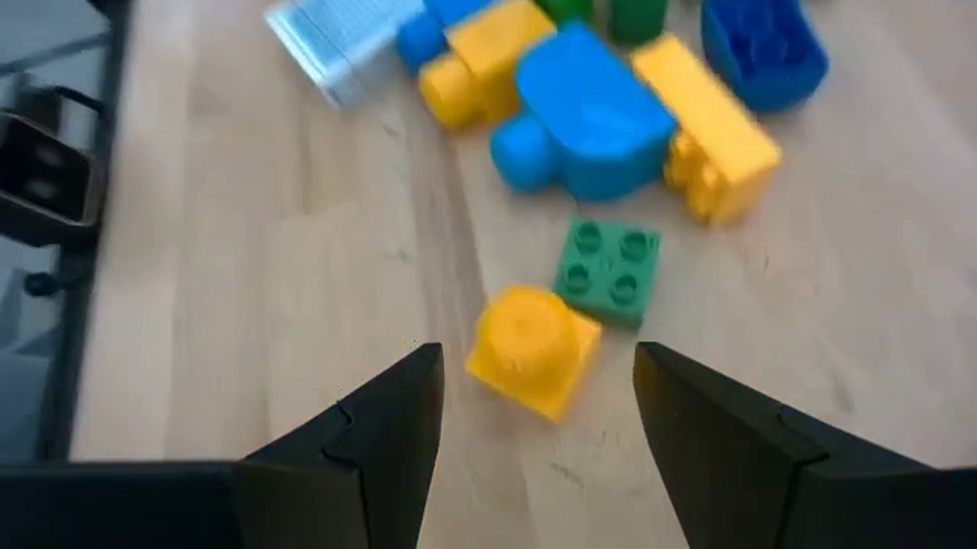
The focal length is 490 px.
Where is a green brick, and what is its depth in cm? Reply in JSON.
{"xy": [609, 267], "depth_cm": 16.6}
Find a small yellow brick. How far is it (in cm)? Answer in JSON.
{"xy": [532, 351], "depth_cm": 12.5}
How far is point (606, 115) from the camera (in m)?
0.176
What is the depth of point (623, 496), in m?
0.159
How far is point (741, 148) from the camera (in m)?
0.160
